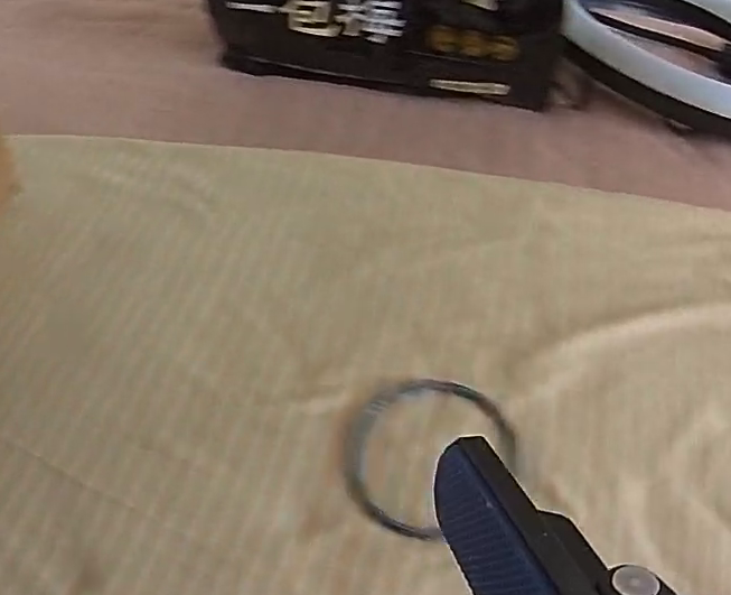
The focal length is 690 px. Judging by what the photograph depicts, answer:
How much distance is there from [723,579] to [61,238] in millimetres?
367

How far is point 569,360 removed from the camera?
1.025 ft

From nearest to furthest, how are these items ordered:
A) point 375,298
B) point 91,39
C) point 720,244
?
1. point 375,298
2. point 720,244
3. point 91,39

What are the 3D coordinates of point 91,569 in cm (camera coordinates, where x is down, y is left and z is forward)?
(10.7, 10.0, 23.6)

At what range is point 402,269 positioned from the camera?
1.123 feet

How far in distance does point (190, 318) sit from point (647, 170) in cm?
29.3

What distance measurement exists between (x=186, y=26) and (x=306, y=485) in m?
0.378

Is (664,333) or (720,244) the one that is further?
(720,244)

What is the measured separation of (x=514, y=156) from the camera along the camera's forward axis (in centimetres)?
40.9

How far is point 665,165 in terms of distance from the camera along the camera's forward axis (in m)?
0.414

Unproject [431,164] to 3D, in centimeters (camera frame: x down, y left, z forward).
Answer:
(-7.7, -4.0, 39.9)

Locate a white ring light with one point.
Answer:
(701, 53)

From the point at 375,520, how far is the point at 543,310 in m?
0.133

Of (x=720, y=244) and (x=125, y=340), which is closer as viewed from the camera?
(x=125, y=340)

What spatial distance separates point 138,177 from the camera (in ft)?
1.228

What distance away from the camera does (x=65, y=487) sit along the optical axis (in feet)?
0.839

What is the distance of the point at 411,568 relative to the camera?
0.250 m

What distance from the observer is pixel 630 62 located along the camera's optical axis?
428mm
